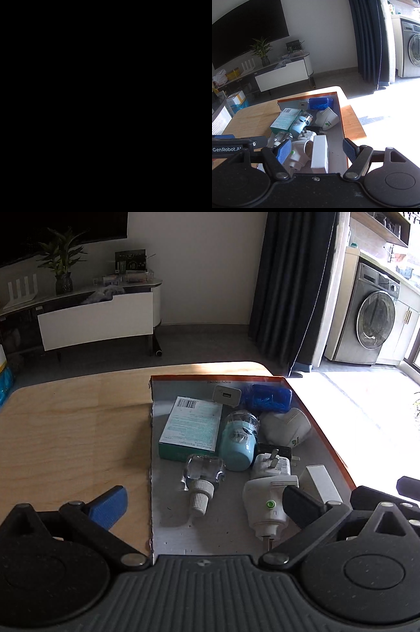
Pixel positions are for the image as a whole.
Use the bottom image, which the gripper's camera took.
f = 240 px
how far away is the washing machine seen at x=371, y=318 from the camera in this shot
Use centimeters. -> 139.9 cm.
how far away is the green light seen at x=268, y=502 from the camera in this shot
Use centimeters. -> 21.9 cm.
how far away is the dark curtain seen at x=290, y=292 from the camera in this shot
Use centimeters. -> 116.4 cm.
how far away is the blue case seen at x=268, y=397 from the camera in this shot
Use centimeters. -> 33.2 cm.
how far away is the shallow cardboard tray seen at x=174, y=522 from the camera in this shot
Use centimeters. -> 23.8 cm.
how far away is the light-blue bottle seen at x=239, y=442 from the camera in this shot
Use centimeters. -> 28.1 cm.
